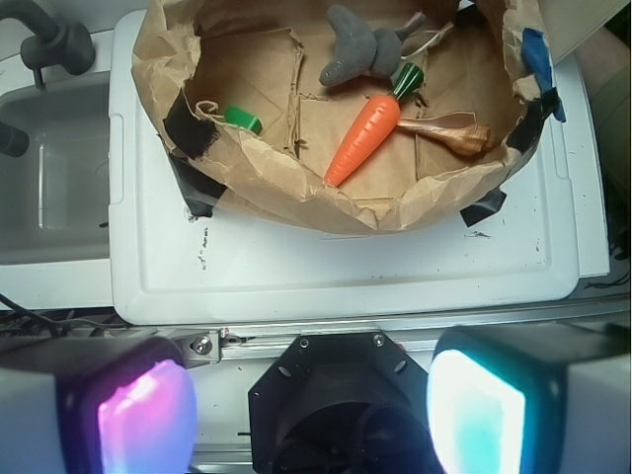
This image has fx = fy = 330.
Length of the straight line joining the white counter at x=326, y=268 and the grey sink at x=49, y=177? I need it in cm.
33

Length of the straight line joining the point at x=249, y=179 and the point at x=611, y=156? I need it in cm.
55

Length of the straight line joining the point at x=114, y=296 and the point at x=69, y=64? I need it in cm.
23

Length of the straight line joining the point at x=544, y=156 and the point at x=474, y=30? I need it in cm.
13

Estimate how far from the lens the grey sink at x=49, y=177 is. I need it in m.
0.35

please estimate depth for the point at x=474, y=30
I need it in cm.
27

